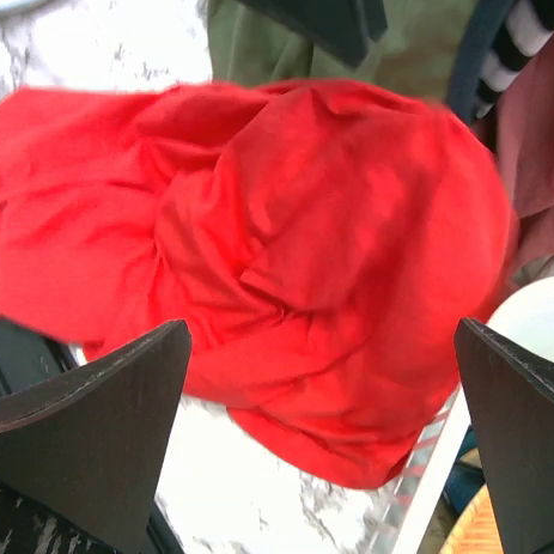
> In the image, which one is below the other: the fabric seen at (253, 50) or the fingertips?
The fingertips
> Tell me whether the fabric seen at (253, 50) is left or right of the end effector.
left
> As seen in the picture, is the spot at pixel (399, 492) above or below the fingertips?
Below
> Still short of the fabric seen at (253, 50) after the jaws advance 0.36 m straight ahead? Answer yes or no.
No
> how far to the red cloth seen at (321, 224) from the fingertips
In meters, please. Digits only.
0.195
